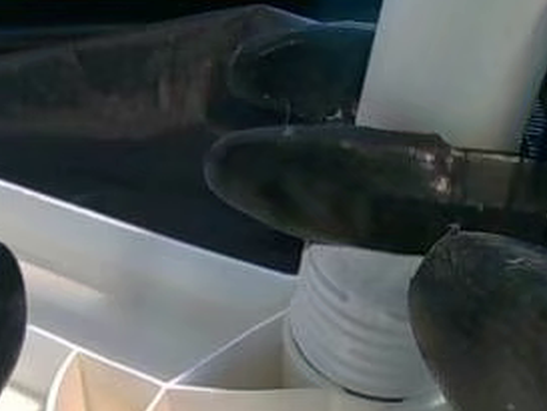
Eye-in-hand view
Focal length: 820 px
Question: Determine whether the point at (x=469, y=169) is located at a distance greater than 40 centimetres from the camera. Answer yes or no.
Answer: No

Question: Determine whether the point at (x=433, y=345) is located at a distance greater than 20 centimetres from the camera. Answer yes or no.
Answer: No

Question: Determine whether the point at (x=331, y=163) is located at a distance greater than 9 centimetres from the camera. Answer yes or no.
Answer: Yes

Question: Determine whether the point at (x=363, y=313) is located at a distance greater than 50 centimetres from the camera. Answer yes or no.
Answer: No

